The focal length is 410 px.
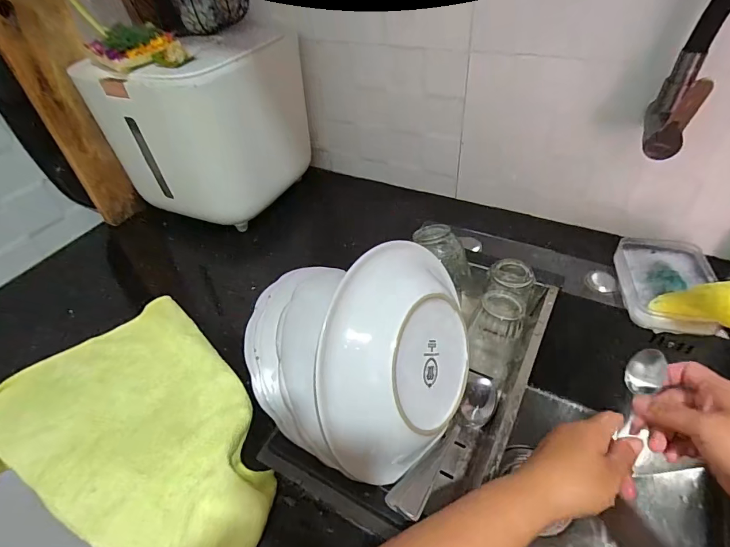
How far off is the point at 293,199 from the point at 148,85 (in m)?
0.283

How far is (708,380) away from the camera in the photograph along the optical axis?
33.3 cm

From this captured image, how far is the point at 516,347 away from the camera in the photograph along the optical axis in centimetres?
52.2

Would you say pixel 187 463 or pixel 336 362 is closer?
pixel 336 362

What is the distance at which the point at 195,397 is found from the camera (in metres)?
0.451

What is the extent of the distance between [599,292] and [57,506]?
0.632 m

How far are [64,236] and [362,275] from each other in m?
0.633

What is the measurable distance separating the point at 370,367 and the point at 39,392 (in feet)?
1.317

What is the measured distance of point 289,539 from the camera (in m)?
0.345

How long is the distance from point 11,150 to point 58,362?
1.358 ft

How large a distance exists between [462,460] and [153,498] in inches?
11.83

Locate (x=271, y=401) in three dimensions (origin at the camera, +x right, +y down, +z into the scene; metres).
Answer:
(-0.084, 0.116, 0.367)

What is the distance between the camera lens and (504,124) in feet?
1.901

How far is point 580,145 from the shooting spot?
0.548 m

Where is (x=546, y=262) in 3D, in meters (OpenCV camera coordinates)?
(0.253, -0.016, 0.570)

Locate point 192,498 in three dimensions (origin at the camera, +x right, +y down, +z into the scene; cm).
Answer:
(-15.7, 20.5, 37.2)

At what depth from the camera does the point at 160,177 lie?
61.6cm

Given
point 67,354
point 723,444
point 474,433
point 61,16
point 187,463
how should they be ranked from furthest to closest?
point 61,16, point 67,354, point 474,433, point 187,463, point 723,444

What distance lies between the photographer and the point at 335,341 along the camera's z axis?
0.331m

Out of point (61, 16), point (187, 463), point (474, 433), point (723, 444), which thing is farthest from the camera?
point (61, 16)

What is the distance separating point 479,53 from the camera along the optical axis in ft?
1.768

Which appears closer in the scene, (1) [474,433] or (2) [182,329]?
(1) [474,433]

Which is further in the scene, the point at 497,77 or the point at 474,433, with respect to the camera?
the point at 497,77
